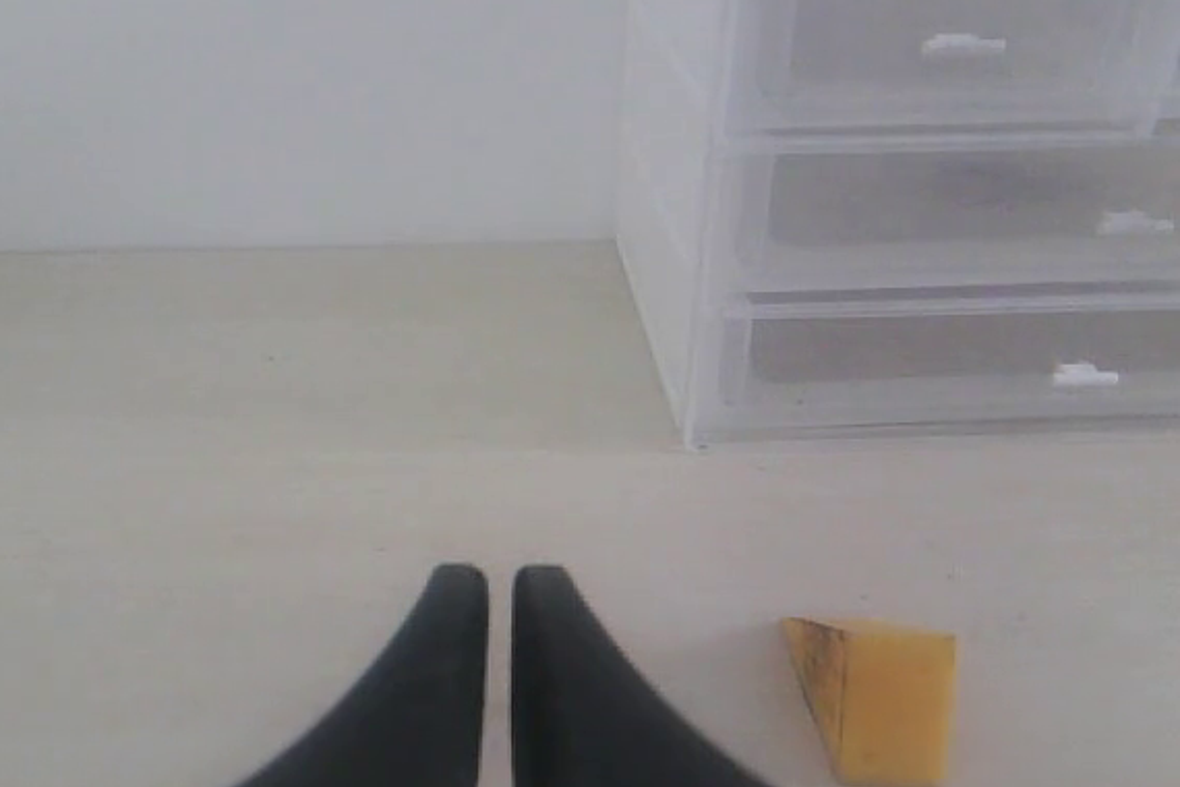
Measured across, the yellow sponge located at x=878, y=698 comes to 5 cm.
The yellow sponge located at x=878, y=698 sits 32 cm from the camera.
